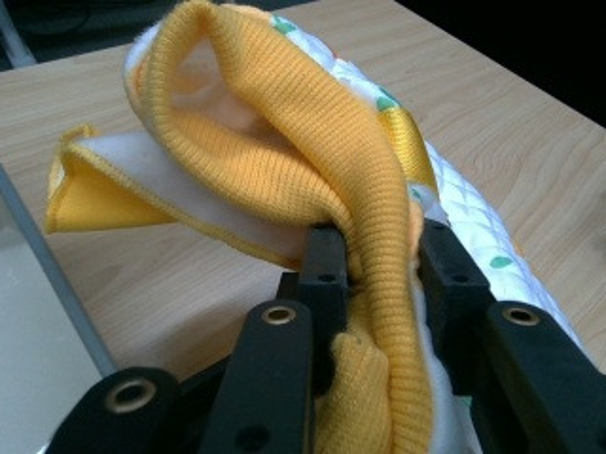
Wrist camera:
line length the cloth at (247, 122) to the surface at (14, 224): 22 centimeters.
the cloth at (247, 122) z-depth: 10 centimeters.
depth reading for the surface at (285, 343): 6 centimeters.
the surface at (463, 116) depth beyond the surface at (14, 224): 13 centimeters.
